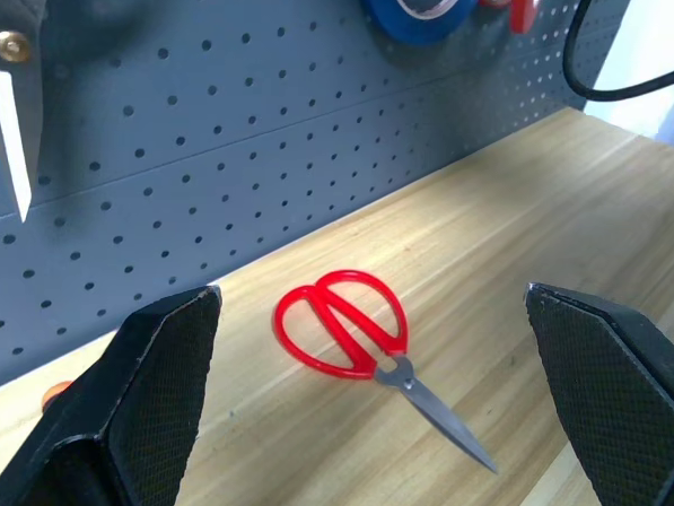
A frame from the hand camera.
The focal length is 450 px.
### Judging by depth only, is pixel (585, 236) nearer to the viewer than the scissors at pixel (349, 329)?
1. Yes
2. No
2

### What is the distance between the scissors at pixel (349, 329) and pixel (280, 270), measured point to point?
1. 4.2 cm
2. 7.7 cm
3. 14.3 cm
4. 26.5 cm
2

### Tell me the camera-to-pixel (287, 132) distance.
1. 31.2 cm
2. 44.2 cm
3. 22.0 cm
1

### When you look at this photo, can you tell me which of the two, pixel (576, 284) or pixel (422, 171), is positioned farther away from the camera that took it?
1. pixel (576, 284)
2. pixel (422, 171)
2

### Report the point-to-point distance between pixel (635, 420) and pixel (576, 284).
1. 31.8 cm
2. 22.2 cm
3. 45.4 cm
1

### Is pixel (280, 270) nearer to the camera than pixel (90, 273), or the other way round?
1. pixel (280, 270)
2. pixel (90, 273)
2

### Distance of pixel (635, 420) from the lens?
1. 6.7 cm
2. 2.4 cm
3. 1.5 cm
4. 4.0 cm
1

